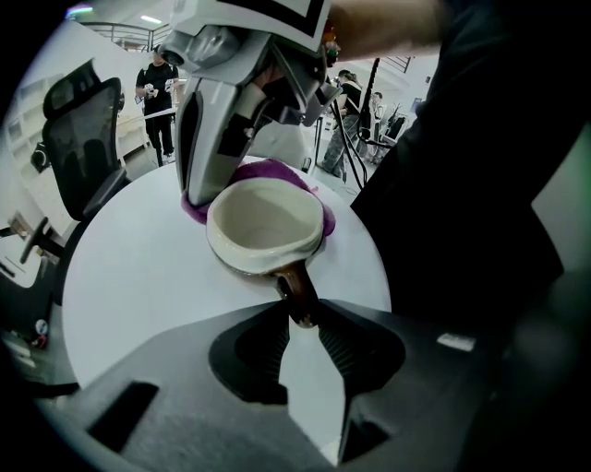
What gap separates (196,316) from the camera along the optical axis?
0.343ft

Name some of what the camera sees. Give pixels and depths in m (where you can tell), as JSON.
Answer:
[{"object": "mug", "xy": [266, 227]}, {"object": "brown handle", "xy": [296, 290], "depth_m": 0.096}]

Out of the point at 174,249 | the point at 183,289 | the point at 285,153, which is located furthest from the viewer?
the point at 285,153

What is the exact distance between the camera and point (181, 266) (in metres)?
0.129

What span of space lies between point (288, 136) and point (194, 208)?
63.2 centimetres

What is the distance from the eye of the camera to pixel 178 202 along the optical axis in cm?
18.1

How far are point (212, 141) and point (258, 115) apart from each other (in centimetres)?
3.7

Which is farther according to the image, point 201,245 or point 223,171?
point 201,245

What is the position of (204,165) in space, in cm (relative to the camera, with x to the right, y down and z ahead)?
(-6.6, -4.7, 7.9)

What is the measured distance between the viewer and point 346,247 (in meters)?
0.191

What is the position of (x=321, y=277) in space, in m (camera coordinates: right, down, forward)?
(0.025, 0.052, 0.160)

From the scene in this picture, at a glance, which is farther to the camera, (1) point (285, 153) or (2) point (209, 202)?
(1) point (285, 153)

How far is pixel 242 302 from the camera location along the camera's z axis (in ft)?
0.415

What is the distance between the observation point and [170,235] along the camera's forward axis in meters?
0.146

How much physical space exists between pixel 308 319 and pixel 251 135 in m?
0.143

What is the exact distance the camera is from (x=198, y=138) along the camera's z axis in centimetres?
7.1

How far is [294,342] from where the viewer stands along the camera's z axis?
0.115m

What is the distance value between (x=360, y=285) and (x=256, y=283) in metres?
0.125
